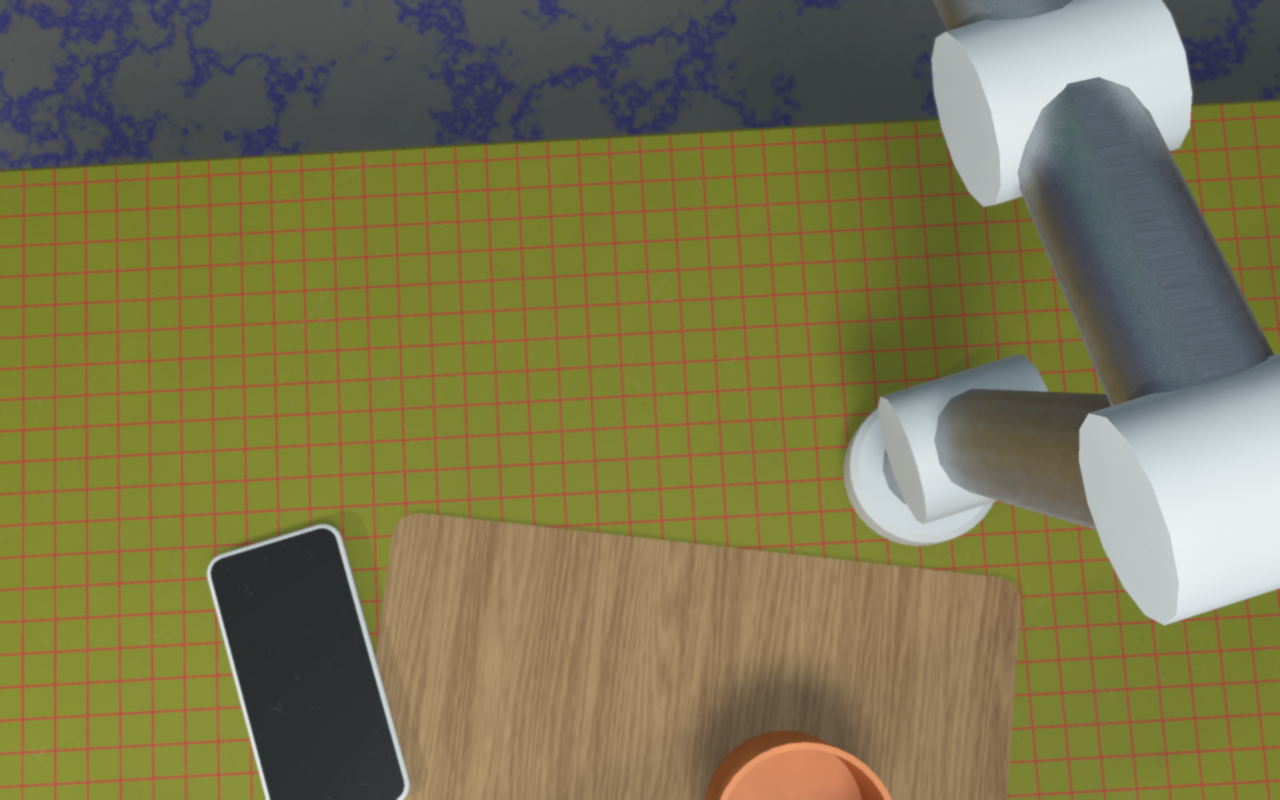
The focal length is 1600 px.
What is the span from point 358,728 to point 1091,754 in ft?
1.267

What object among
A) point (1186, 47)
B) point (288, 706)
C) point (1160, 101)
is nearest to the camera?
point (1160, 101)

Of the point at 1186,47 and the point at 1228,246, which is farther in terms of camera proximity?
the point at 1186,47

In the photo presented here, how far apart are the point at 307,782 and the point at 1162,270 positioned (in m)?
0.548

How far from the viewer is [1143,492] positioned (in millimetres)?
416

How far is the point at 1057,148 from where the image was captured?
496 millimetres

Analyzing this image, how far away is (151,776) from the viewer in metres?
0.843

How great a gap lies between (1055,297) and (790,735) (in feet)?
0.933

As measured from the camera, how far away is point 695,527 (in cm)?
86.2

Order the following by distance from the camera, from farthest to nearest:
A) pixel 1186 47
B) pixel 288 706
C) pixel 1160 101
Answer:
1. pixel 1186 47
2. pixel 288 706
3. pixel 1160 101

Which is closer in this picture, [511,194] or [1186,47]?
[511,194]

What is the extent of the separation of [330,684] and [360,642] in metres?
0.027

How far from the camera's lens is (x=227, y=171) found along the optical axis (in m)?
0.893

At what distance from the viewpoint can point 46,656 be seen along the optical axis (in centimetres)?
85.2

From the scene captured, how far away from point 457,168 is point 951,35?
1.390ft

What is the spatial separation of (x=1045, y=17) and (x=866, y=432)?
0.349m

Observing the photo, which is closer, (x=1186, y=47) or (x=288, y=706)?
(x=288, y=706)

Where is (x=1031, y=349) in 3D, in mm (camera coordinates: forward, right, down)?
(877, 215, -28)

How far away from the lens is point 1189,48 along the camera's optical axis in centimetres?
164.9

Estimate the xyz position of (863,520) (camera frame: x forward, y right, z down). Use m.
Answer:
(0.856, 0.120, 0.065)

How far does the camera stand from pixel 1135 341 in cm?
45.1

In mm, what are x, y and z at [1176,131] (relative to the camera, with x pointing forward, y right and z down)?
(521, 175, -88)

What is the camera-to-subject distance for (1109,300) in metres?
0.463
